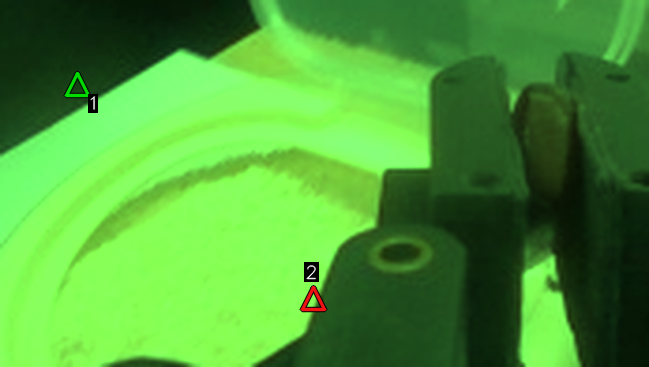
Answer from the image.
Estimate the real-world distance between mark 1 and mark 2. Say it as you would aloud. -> one hundred twenty centimetres
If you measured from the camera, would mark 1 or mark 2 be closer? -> mark 2
